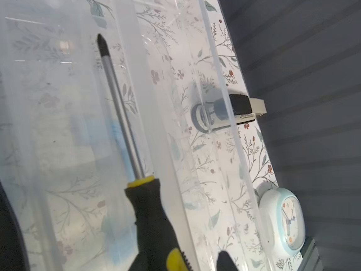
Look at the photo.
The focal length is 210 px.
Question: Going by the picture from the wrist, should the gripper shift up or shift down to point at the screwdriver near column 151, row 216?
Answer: The answer is up.

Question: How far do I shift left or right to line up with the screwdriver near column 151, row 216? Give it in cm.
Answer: Maybe 1.3cm left.

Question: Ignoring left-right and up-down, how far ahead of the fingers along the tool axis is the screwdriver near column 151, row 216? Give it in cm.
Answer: I'd say 1.4cm.

